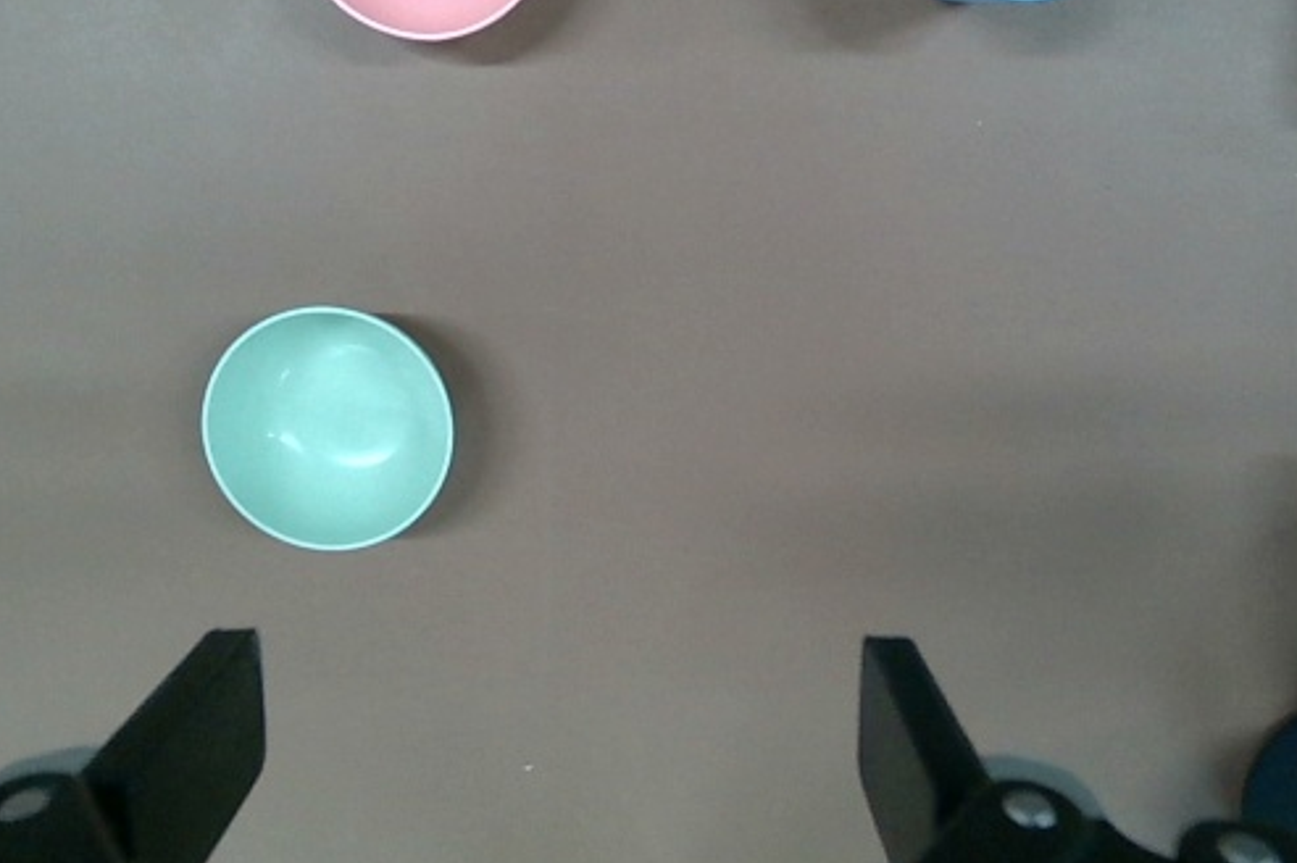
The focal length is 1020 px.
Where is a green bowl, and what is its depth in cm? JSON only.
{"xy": [330, 430], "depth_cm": 60.0}
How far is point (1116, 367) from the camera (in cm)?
59.8
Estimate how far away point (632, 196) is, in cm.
58.3
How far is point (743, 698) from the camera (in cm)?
62.6
